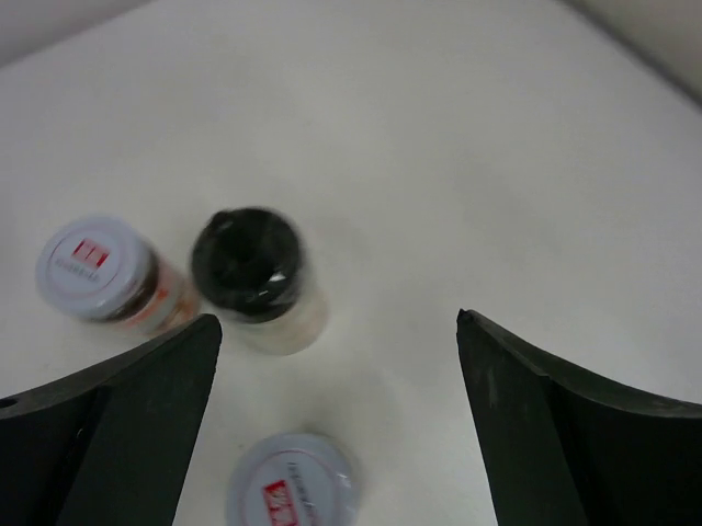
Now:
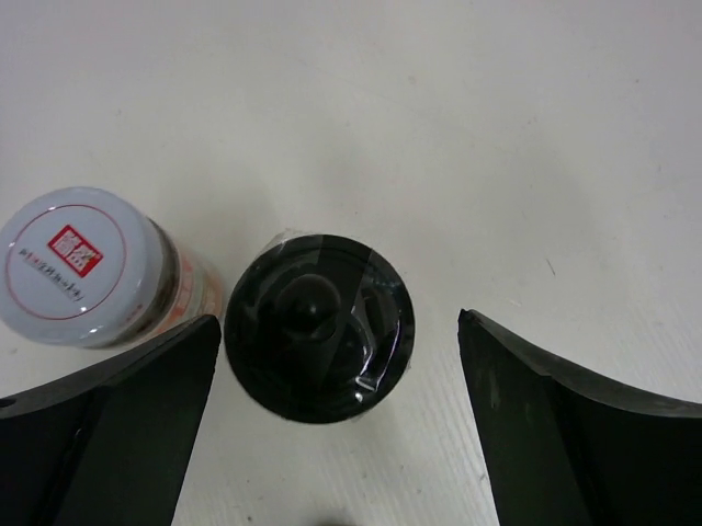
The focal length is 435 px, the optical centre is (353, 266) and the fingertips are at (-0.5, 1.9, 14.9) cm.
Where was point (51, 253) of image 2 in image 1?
[76, 257]
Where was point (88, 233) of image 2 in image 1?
[99, 242]
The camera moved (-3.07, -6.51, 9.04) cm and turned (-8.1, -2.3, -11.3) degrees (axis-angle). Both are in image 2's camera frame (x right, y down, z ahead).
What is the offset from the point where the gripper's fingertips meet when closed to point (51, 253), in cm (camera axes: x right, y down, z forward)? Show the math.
Same point in image 1: (76, 257)
Lens distortion: small
With the camera's turn undone = (76, 257) rotated by (8.1, 2.3, 11.3) degrees = (107, 144)
Shift in y = 144 - 253 = -109 px
Pixels from centre = 144 - 266 = -122 px
Depth = (focal length * move down - pixels from centre * move ahead) / shift = (435 * (-6.51) - (-122) * 9.04) / (-109) = (-2831.85 - (-1102.88)) / (-109) = -1728.97 / (-109) = 15.9 cm
Right of the camera ~ -11.2 cm
Down from the camera ~ -0.5 cm
From the fingertips = (right, down, depth) - fingertips = (-11.2, -0.5, 15.9) - (-0.5, 1.9, 14.9) = (-10.7, -2.4, 1.0) cm
Between the fingers? no
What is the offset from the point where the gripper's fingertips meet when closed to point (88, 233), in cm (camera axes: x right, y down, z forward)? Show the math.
Same point in image 1: (99, 242)
Lens distortion: small
With the camera's turn undone = (99, 242) rotated by (8.1, 2.3, 11.3) degrees = (131, 133)
Shift in y = 133 - 233 = -100 px
Pixels from centre = 133 - 266 = -133 px
Depth = (focal length * move down - pixels from centre * move ahead) / shift = (435 * (-6.51) - (-133) * 9.04) / (-100) = (-2831.85 - (-1202.32)) / (-100) = -1629.53 / (-100) = 16.3 cm
Right of the camera = (x - centre x) * depth / focal length = (88 - 353) * 16.3 / 435 = -9.9 cm
Down from the camera = (y - centre y) * depth / focal length = (233 - 266) * 16.3 / 435 = -1.2 cm
From the fingertips = (right, down, depth) - fingertips = (-9.9, -1.2, 16.3) - (-0.5, 1.9, 14.9) = (-9.4, -3.1, 1.4) cm
Between the fingers? no
